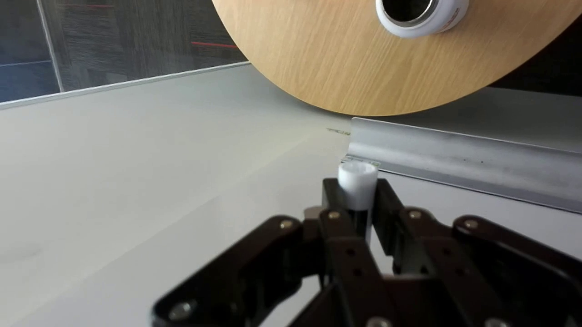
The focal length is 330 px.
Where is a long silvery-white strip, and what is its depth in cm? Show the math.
Position in the image: (528, 173)
Edge pixels: (462, 187), (472, 136)
Size in pixels = √((472 - 462)² + (187 - 136)²) = 52 px
Real size ≈ 6.2 cm
Depth = focal length · real size / size in pixels = 330 · 6.2 / 52 = 39.3 cm
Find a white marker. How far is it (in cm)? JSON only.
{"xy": [356, 171], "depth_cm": 15.7}
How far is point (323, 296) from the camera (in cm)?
8.9
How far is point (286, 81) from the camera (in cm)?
73.7
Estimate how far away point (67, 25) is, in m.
2.476
